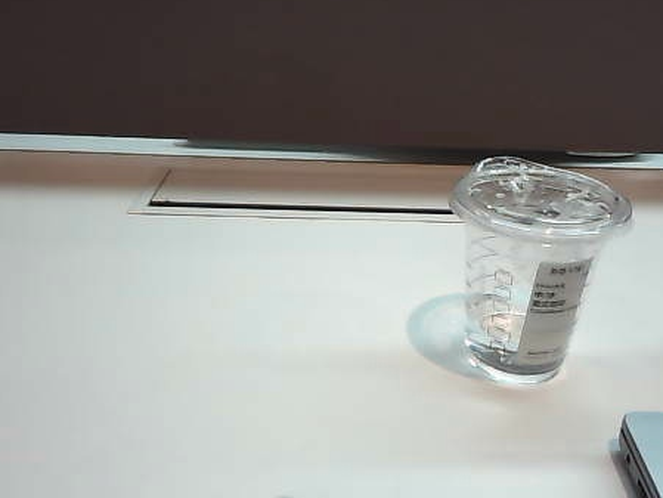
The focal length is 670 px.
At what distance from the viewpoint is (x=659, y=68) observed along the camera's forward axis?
25.96 inches

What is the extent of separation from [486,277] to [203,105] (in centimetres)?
41.3

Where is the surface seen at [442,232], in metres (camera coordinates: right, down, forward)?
(0.099, -0.015, 0.593)

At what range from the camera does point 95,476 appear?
0.33m

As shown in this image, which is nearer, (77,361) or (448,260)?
(77,361)

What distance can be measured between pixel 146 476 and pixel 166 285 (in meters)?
0.19

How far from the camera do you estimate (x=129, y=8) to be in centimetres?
64.4

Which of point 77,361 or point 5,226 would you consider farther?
point 5,226

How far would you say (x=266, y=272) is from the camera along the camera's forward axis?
1.693 feet

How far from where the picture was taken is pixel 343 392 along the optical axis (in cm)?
38.8

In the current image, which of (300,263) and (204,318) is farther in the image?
(300,263)

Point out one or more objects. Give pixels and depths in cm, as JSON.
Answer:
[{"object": "white label", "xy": [555, 309], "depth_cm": 37.1}]

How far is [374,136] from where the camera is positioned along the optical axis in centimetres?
70.3

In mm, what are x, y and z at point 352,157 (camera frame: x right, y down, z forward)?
(23, -102, 749)

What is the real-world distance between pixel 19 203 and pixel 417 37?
0.40m

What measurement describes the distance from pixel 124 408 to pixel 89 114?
0.42 m

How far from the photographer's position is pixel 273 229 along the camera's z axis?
1.928 feet

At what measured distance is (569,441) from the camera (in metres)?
0.35
